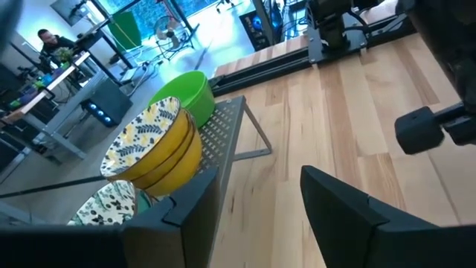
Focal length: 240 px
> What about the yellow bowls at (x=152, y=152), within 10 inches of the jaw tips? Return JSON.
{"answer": true}
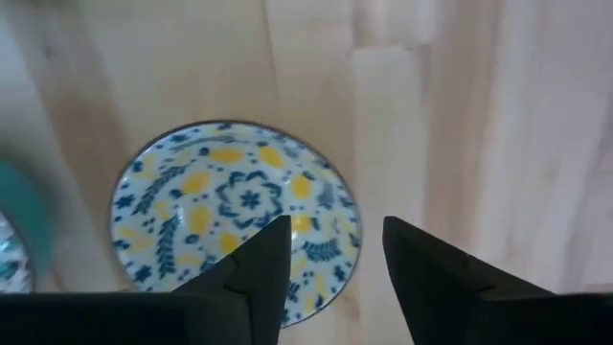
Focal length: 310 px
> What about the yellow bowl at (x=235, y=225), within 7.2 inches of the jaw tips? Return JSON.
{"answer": true}
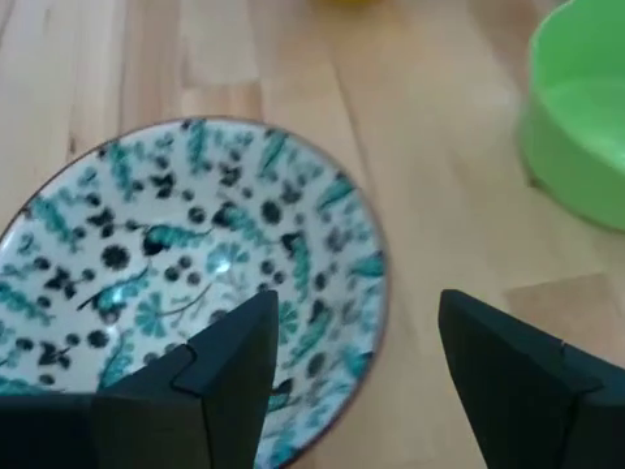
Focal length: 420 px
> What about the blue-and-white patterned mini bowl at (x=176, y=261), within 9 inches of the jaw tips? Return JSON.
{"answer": true}
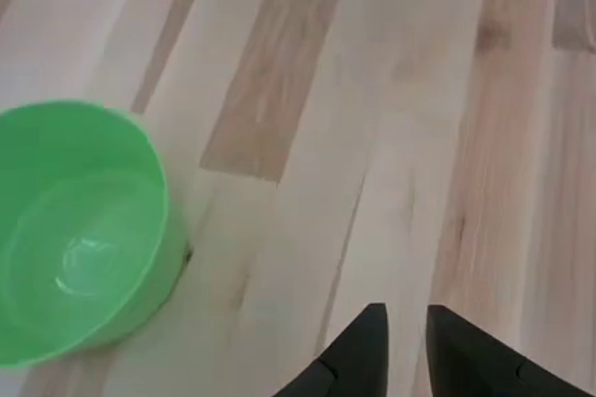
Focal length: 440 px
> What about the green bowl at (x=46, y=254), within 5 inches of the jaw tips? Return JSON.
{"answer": false}
